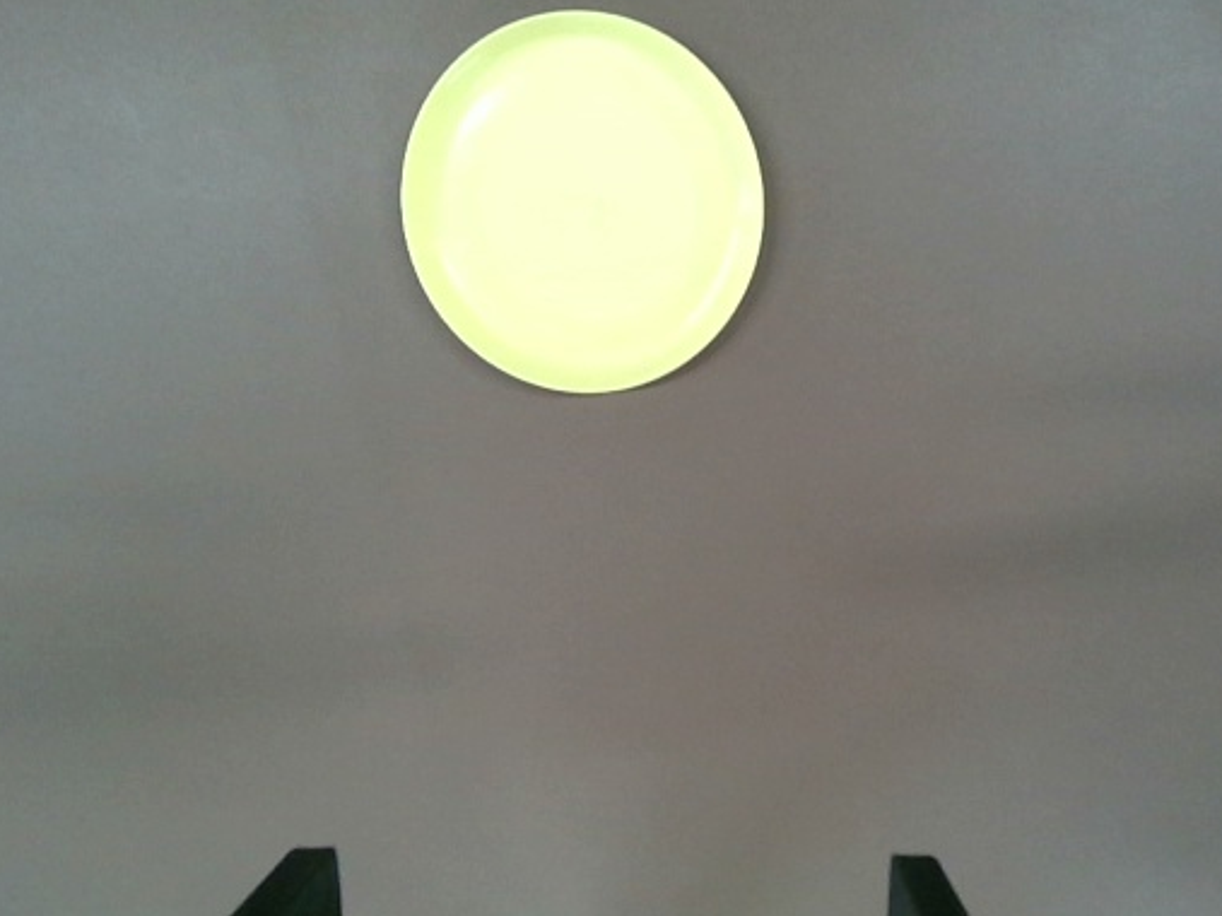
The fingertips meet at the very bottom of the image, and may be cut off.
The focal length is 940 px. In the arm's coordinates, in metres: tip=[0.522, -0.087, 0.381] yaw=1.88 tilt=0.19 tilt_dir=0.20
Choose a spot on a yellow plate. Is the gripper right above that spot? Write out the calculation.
Yellow plate: pixel (579, 174)
Spot straight below the gripper: (672, 441)
Error right in the picture ≈ -0.046 m
Error up in the picture ≈ 0.142 m
Picture right, in the arm's axes = (cos(yaw), sin(yaw)) = (cos(1.88), sin(1.88)) = (-0.304, 0.953)
Picture up, in the arm's axes = (-sin(yaw), cos(yaw)) = (-0.953, -0.304)
Move = error right · picture right + error up · picture up = -0.046 · (-0.304, 0.953) + 0.142 · (-0.953, -0.304) = (-0.121, -0.087) m
Target = tip + move = (0.522, -0.087) + (-0.121, -0.087) = (0.401, -0.174) m
Distance to move = √((-0.121)² + (-0.087)²) = 0.149 m
Lined up (within 0.02 m)? 0.149 ≥ 0.02, so no
